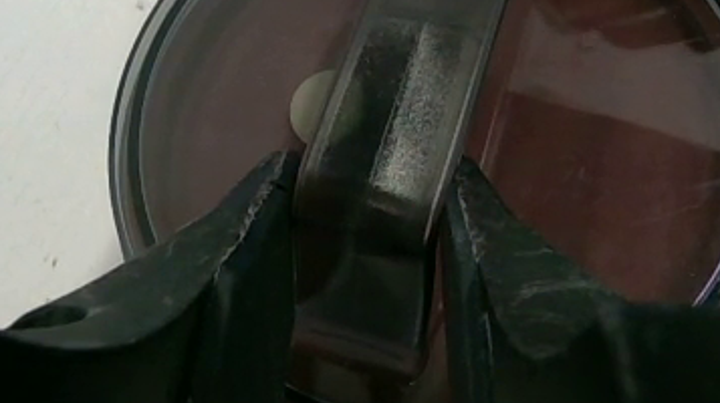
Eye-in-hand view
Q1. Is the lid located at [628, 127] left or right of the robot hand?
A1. Right.

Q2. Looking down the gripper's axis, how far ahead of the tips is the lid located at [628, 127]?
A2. 0.018 metres.

